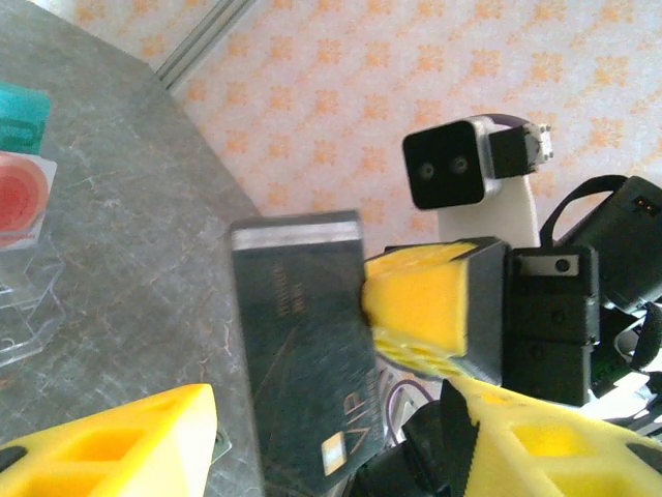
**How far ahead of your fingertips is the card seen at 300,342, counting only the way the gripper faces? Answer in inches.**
1.0 inches

